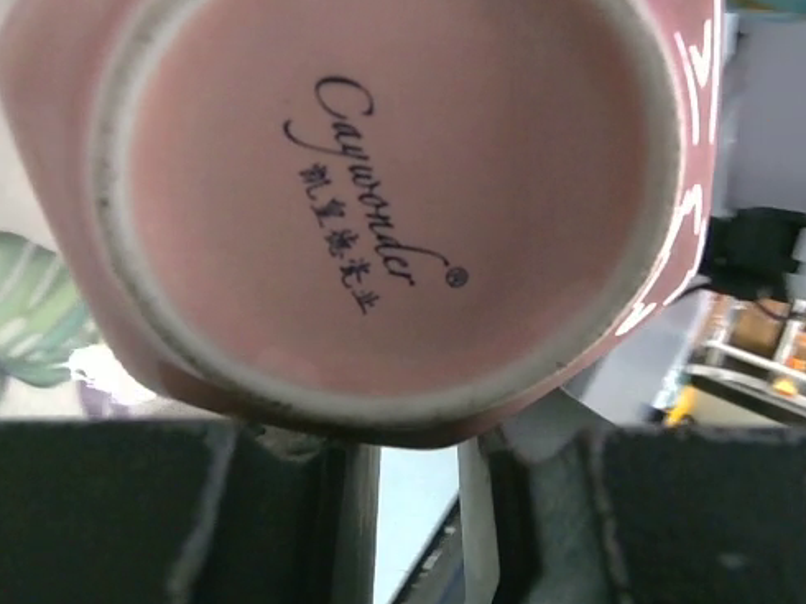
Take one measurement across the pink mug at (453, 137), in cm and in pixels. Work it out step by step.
Physical span ~ 7.3 cm
Opposite edges: (15, 137), (713, 137)
Span in pixels = 713 - 15 = 698 px
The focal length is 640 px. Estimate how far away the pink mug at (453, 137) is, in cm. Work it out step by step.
Depth = focal length * physical span / span in pixels = 640 * 7.3 / 698 = 6.7 cm
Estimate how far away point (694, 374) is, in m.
3.861
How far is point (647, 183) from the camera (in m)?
0.069
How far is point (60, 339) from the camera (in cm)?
18.2
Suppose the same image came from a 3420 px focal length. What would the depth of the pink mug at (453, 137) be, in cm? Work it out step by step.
Depth = focal length * physical span / span in pixels = 3420 * 7.3 / 698 = 35.8 cm
